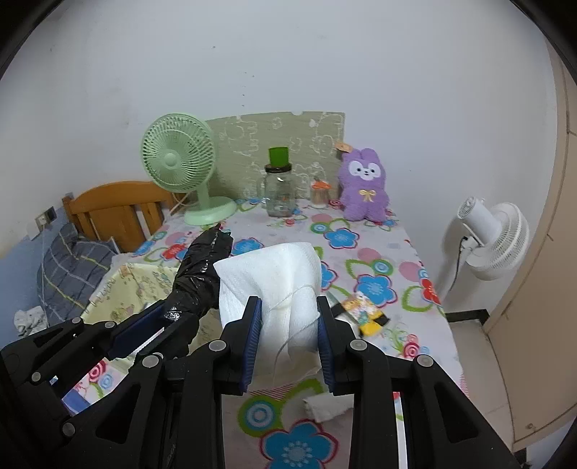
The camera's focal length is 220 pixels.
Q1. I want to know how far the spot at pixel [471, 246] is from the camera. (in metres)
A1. Somewhere near 0.549 metres.

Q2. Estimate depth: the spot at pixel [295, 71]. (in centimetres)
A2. Depth: 49.5 centimetres.

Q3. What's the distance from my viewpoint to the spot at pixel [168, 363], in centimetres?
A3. Close to 6.9 centimetres.

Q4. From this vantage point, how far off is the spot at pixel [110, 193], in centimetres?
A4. The camera is 74.8 centimetres from the spot at pixel [110, 193].

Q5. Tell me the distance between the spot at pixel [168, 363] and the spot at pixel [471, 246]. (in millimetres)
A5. About 819 millimetres, straight-line.

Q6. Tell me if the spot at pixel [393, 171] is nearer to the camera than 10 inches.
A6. no

